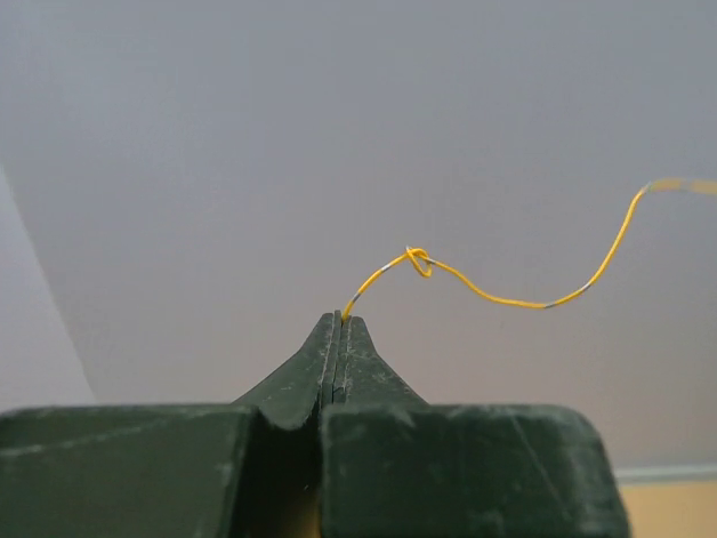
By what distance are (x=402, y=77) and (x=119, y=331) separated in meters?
0.53

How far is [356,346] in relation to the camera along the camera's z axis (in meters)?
0.11

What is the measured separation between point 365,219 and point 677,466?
74.1cm

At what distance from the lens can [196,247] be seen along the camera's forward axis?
604 millimetres

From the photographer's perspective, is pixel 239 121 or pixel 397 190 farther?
pixel 397 190

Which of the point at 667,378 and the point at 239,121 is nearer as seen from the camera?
the point at 239,121

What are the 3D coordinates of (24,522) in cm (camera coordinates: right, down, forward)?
(-2.2, 1.7, 2.9)

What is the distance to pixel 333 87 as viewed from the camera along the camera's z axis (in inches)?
20.68

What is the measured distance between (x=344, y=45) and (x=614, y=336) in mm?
578

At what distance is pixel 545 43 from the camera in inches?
20.35

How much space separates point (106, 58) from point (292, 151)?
226 mm

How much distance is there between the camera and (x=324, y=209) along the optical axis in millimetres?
589

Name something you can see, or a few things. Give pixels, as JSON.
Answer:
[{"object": "small knot", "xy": [418, 262]}, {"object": "yellow wire", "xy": [496, 299]}]

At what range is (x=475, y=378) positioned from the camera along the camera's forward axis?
0.71 m

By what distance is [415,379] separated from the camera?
710mm

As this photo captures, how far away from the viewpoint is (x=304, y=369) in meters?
0.10

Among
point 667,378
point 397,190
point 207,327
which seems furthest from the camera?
point 667,378

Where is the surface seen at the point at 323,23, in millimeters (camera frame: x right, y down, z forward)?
(-39, -272, 496)
